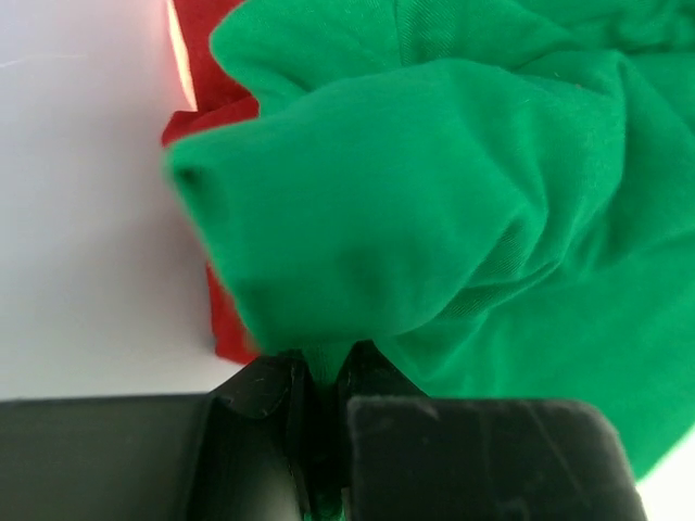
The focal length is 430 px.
Which of the point at 215,341 and the point at 80,432 is the camera farther from? Use a full sentence. Answer: Measured from the camera, the farther of the point at 215,341 and the point at 80,432 is the point at 215,341.
Where along the depth axis is the point at 151,166, counting from the camera, in centimetres? Use a full sentence. Answer: Looking through the camera, the point at 151,166 is about 21.8 cm away.
i need the depth for the point at 115,28
Use centimetres. Use a full sentence. Answer: The range from the camera to the point at 115,28 is 19.6 cm.
Please report the distance between the lens and the point at 97,199. Use centimetres. Use a full sentence. Answer: The distance from the camera to the point at 97,199 comes out to 19.4 cm.
Give me the direct distance from the point at 215,341 to the point at 671,179. Use centimetres. Use a full sentence. Answer: The direct distance between the point at 215,341 and the point at 671,179 works out to 24.2 cm.
